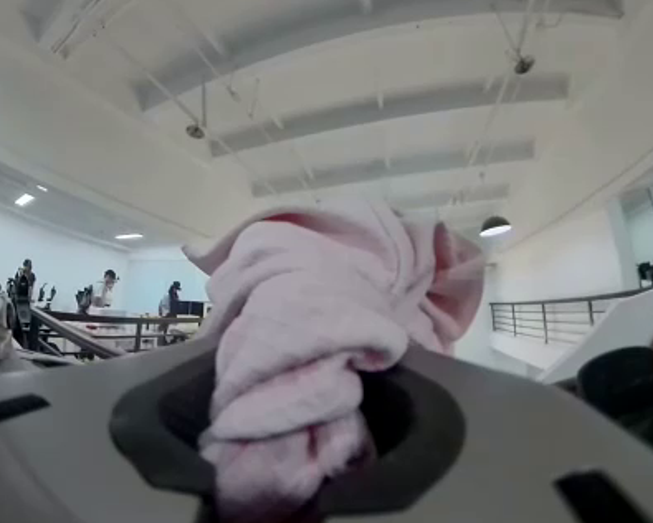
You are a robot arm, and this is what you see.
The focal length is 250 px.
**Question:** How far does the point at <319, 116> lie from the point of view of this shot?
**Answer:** 3.01 m

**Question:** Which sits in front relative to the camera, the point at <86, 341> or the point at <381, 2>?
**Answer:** the point at <86, 341>

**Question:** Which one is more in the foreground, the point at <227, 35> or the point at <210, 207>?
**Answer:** the point at <227, 35>

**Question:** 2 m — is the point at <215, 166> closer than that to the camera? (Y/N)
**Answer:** N

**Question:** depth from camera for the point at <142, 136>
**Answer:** 2.34 m

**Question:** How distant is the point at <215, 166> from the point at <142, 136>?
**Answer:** 1.41 m

